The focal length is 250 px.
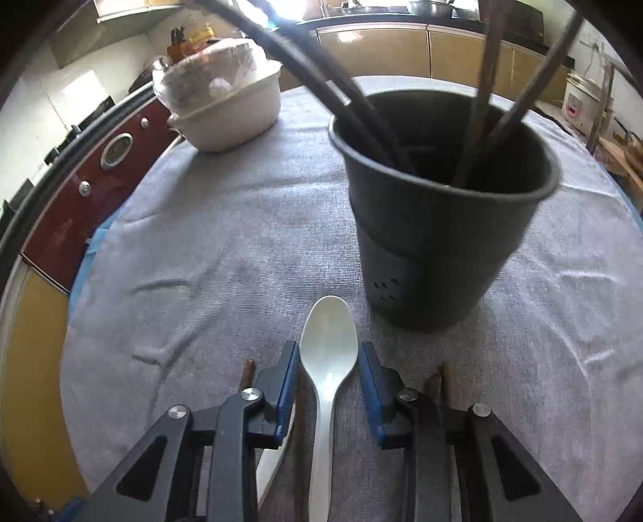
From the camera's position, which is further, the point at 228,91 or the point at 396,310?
the point at 228,91

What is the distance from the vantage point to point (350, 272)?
0.158 metres

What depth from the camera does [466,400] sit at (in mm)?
106

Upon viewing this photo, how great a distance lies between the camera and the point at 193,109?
218 millimetres

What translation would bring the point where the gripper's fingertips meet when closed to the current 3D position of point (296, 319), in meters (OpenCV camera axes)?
(-0.019, -0.014, 0.021)

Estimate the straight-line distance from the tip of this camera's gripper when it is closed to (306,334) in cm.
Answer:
1.6

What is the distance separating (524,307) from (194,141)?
1.363ft

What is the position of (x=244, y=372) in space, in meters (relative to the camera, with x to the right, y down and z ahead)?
(-0.048, 0.053, 0.136)

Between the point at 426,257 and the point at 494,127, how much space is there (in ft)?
0.225

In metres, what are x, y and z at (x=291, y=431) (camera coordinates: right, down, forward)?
(-0.019, 0.080, 0.115)

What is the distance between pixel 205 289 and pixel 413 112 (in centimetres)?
18.0

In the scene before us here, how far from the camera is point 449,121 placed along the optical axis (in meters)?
0.083

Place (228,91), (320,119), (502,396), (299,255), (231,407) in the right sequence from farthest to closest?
(320,119), (228,91), (299,255), (502,396), (231,407)

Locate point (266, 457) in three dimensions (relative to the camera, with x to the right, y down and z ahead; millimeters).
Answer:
(-33, 96, 108)

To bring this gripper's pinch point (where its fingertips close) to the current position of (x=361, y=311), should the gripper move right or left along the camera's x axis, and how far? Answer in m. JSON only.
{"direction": "right", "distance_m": 0.020}

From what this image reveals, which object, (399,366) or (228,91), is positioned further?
(228,91)

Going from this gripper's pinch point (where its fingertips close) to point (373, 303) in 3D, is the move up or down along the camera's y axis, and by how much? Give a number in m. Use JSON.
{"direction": "up", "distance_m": 0.025}

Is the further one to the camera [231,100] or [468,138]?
[231,100]

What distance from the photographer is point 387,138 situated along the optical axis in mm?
83

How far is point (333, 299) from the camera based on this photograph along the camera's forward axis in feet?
0.482

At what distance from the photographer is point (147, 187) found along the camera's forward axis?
1.028 ft

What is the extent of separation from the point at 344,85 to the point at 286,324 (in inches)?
5.14

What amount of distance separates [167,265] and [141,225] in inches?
4.89

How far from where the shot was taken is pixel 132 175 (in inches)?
14.93

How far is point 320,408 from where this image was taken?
4.50 inches

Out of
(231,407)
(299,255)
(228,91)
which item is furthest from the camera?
(228,91)

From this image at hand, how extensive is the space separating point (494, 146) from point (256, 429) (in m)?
0.139
